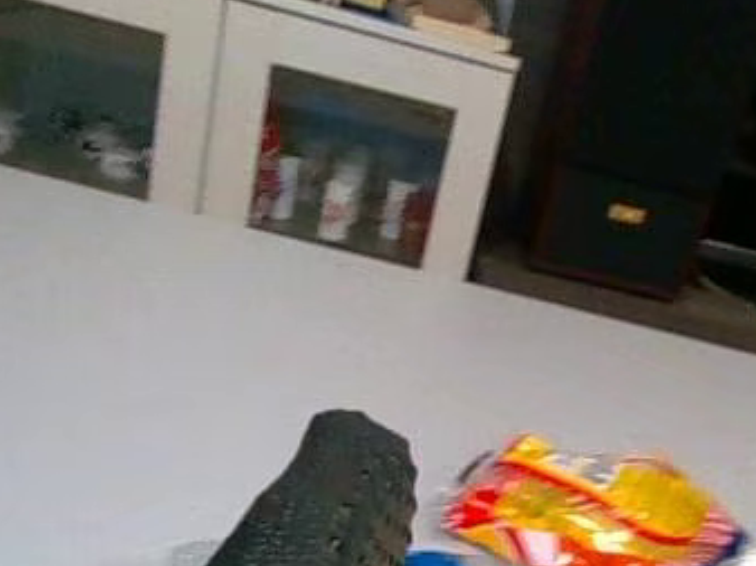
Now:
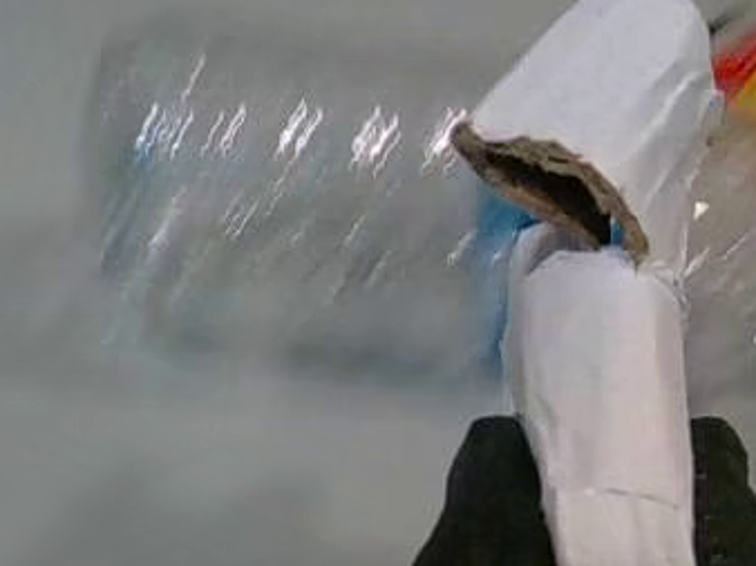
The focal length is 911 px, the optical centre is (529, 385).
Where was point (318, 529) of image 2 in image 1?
out of view
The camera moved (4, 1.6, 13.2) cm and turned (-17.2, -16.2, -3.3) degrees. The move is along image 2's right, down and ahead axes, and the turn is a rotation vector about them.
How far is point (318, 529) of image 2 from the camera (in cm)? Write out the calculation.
Same point in image 1: out of view, so can't triangulate
Estimated depth ~ 13.3 cm
